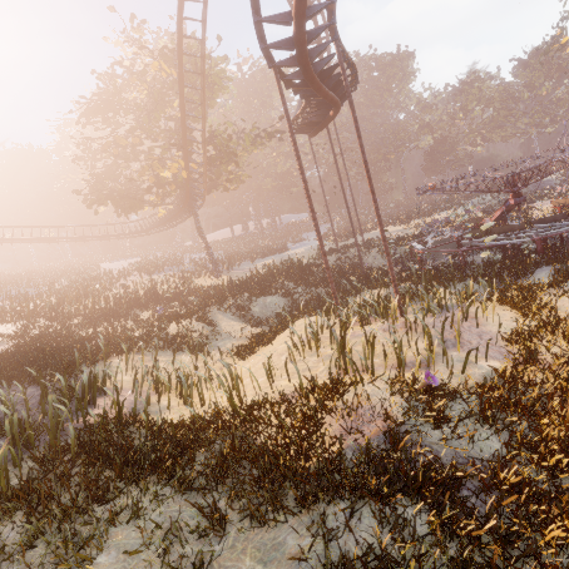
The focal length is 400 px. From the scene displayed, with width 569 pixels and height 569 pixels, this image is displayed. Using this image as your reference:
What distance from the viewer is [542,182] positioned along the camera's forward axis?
45.2 meters

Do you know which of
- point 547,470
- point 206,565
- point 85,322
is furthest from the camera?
point 85,322

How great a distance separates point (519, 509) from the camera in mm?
5644

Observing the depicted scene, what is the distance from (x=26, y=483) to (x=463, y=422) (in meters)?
7.71

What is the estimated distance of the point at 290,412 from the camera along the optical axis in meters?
8.02

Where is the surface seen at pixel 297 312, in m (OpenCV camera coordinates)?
(0.60, 1.52, 21.45)

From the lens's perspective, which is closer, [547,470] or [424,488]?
[424,488]

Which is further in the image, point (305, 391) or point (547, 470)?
point (305, 391)

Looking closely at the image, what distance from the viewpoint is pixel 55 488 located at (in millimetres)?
6222

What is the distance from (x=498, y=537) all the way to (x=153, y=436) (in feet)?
21.8

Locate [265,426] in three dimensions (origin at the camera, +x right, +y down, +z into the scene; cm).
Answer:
(-45, 303, 849)

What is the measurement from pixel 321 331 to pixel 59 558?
9943 mm

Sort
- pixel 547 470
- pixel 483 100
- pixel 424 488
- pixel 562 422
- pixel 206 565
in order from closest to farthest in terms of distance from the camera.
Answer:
pixel 206 565
pixel 424 488
pixel 547 470
pixel 562 422
pixel 483 100

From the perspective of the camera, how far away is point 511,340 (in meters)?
11.6

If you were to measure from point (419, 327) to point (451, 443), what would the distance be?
18.7 feet

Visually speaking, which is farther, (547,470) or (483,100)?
(483,100)

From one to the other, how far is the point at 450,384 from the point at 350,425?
2.67 metres

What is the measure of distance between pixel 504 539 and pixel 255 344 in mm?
11433

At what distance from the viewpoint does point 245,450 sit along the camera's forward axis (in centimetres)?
797

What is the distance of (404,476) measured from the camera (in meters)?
6.19

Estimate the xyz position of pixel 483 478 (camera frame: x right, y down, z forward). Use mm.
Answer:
(2910, 2878, 6200)

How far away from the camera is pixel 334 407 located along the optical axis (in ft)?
26.9

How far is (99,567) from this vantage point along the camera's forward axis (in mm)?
5050
